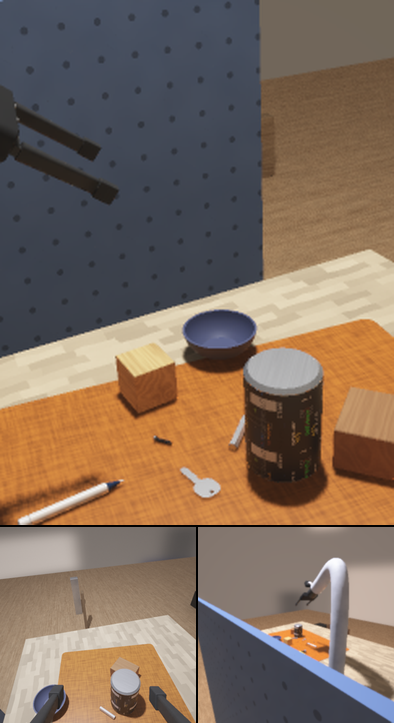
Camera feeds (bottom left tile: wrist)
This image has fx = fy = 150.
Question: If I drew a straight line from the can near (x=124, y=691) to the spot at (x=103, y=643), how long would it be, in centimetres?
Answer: About 30.2 centimetres.

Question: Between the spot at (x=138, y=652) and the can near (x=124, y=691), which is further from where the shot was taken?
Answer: The spot at (x=138, y=652).

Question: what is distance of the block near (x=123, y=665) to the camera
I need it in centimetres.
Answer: About 48.3 centimetres.

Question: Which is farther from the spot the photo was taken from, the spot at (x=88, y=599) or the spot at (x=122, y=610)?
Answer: The spot at (x=88, y=599).

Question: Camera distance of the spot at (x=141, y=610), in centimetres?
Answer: About 246.4 centimetres.

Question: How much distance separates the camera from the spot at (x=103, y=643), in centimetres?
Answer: About 63.8 centimetres.

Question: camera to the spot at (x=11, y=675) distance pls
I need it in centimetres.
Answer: About 157.7 centimetres.

